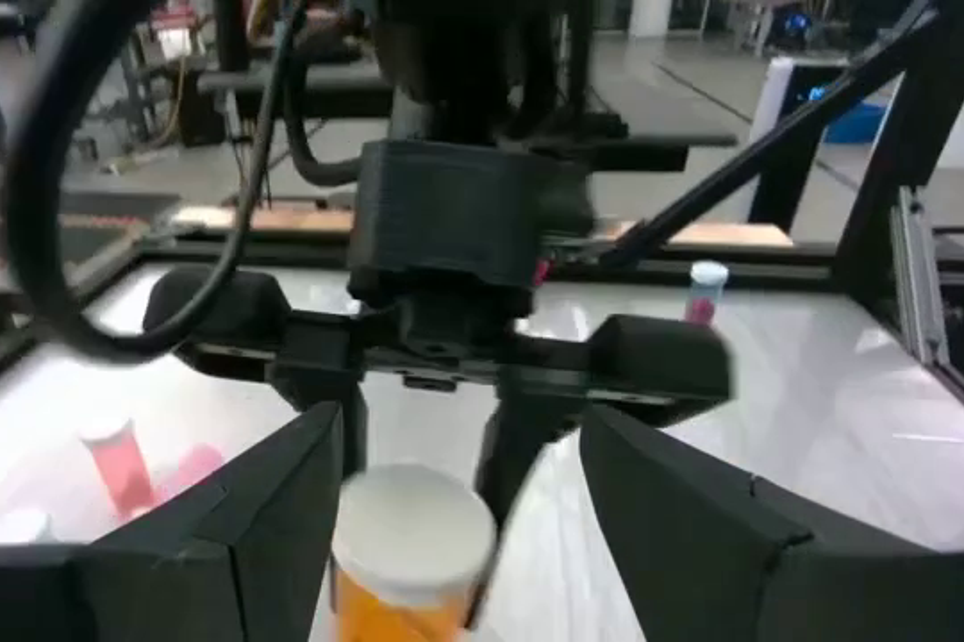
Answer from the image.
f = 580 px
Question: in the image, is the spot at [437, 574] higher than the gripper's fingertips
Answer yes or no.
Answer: No

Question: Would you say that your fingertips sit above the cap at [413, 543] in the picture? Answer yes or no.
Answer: Yes

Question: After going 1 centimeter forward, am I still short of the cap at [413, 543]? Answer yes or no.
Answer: Yes

